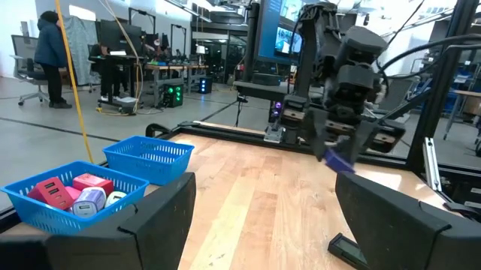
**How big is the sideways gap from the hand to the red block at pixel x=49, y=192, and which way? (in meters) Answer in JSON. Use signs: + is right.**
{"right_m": -0.261}

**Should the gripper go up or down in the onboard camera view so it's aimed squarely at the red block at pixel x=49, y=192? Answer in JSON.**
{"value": "down"}

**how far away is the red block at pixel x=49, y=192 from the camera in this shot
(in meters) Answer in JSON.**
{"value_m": 0.311}

